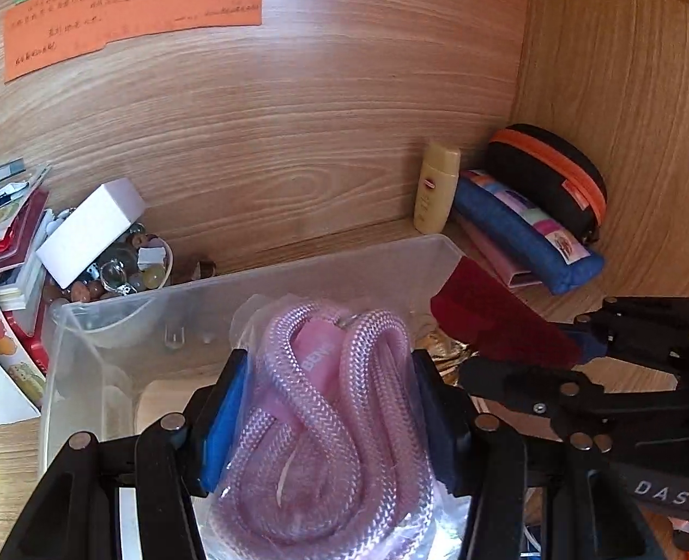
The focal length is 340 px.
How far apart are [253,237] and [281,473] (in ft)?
0.855

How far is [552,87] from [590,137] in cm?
7.6

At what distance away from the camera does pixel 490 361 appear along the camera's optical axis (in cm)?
12.0

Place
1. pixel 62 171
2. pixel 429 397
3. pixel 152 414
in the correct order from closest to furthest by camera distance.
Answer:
1. pixel 429 397
2. pixel 152 414
3. pixel 62 171

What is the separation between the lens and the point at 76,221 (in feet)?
0.521

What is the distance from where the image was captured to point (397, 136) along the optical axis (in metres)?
0.323

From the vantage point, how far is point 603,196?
0.265 meters

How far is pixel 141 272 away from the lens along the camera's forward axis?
203 millimetres

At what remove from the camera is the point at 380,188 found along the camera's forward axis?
355 millimetres

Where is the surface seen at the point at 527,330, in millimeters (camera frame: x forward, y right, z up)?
(129, 79, -22)

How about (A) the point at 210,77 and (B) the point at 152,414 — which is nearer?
(B) the point at 152,414

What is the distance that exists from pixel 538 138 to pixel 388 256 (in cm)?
23.5

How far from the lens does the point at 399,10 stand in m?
0.231

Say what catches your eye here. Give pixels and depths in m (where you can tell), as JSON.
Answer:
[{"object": "clear plastic storage bin", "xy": [76, 356]}, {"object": "wooden back wall", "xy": [276, 137], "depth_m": 0.267}]

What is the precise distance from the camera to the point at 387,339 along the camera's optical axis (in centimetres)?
12.3

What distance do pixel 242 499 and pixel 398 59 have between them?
33.9cm

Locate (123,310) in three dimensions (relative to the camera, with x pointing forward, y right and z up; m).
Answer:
(0.171, -0.133, -0.019)

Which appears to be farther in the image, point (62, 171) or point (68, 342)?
point (62, 171)
